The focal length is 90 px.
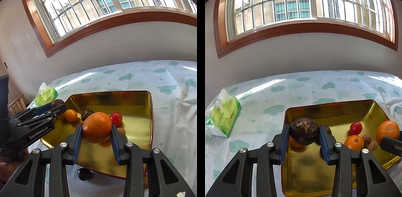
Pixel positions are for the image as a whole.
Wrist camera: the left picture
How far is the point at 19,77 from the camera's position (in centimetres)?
137.3

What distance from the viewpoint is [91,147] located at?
0.184 m

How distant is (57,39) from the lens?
0.758 metres

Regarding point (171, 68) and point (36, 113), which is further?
point (171, 68)

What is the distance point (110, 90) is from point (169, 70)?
0.276 m

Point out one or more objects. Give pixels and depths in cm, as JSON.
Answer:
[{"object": "dark round fruit", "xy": [84, 174], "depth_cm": 12.1}]

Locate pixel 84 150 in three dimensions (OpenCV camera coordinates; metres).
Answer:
(-0.032, 0.116, 0.183)

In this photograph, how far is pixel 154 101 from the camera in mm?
219

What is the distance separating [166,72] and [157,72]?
0.040 metres

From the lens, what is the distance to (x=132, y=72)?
14.68 inches

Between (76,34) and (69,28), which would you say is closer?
(76,34)

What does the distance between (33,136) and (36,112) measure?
0.307 ft

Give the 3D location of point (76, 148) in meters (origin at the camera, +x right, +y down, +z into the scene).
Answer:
(-0.020, 0.047, 0.077)

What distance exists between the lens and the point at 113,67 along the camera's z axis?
0.483m

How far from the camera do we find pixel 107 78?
41.1 cm

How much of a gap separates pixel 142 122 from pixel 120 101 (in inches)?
3.15

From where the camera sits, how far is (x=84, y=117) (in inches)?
9.15

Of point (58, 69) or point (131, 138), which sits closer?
point (131, 138)
